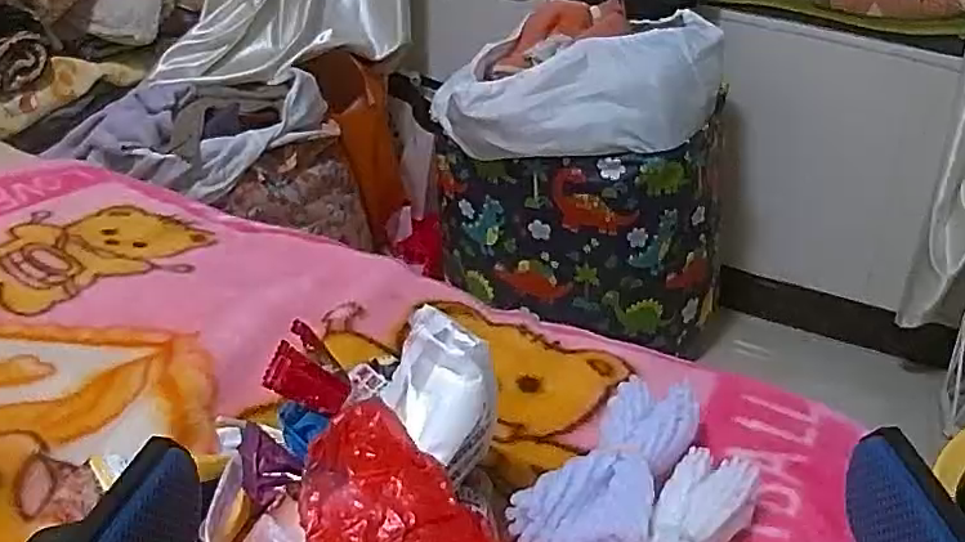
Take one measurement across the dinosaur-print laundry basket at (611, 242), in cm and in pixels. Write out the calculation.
Real span ≈ 50.3 cm
Opposite edges: (442, 229), (718, 229)
Span in pixels = 718 − 442 = 276 px
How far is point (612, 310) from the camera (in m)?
1.353
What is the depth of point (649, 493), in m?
0.344
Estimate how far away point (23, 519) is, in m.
0.297
